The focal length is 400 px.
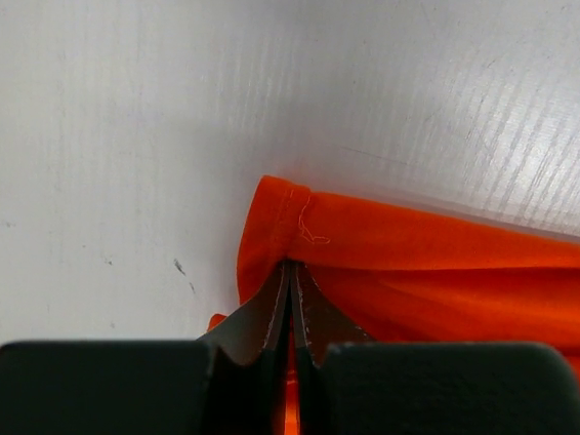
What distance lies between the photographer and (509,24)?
0.114 meters

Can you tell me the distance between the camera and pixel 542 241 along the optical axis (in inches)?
5.03

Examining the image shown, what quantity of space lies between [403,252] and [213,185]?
0.073m

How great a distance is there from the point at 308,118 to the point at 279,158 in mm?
17

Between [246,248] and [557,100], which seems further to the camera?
[246,248]

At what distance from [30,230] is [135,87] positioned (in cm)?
8.7

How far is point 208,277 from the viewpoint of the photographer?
16.6 cm

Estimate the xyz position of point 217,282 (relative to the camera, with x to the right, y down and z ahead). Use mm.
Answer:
(-30, 27, 166)

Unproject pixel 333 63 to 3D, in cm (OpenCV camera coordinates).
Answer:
(1.4, -4.9, 12.8)

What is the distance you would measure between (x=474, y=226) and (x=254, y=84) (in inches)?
3.43

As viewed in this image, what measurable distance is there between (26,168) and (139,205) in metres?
0.053

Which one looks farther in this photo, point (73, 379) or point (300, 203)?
point (300, 203)

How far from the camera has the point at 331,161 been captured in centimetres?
13.8

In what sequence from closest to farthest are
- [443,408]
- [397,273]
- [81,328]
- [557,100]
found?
1. [443,408]
2. [557,100]
3. [397,273]
4. [81,328]

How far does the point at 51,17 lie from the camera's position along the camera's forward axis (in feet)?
0.474

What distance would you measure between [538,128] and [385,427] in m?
0.122

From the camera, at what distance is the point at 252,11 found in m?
0.128

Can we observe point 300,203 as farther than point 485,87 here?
Yes

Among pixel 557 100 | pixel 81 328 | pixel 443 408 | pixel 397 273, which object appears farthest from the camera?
pixel 81 328

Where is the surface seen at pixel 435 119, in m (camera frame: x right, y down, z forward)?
(0.046, -0.031, 0.127)

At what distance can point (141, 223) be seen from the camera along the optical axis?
0.540 ft

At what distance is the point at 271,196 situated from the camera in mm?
144

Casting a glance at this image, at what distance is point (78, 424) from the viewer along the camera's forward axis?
0.029 metres
